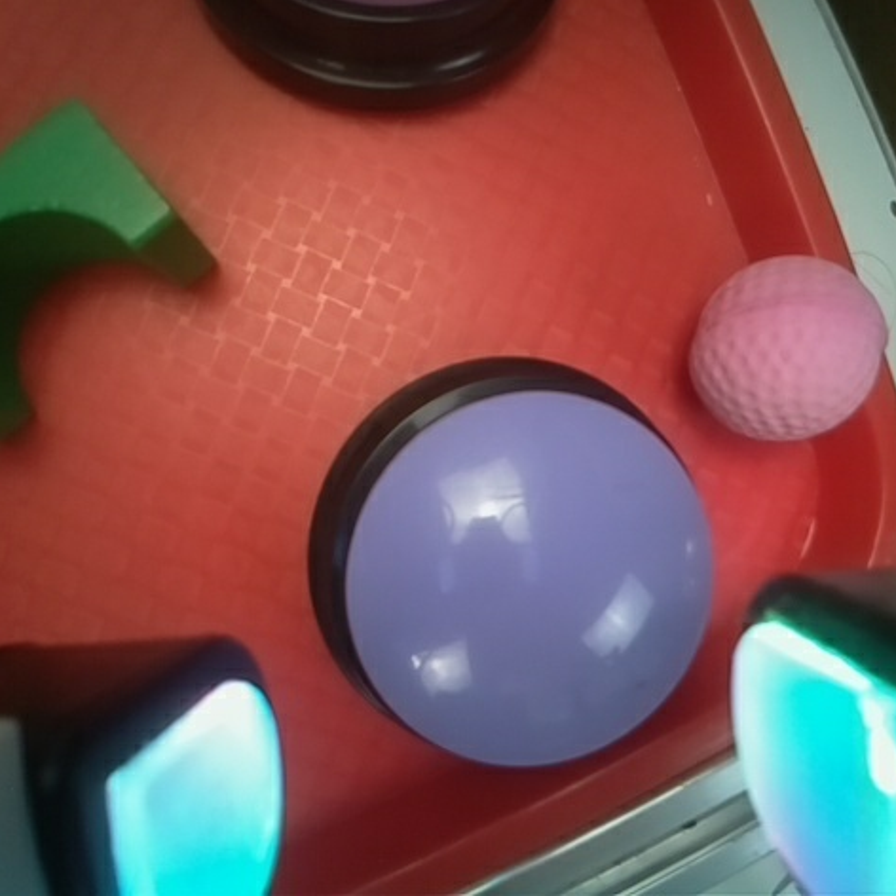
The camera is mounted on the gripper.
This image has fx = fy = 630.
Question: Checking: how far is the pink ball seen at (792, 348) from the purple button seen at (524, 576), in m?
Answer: That's roughly 0.070 m.

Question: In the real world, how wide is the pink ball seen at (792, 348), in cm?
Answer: Looks like 3.9 cm.

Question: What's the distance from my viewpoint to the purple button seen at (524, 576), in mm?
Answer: Maybe 110 mm.

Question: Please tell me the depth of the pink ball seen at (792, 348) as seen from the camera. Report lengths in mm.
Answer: That's 124 mm.

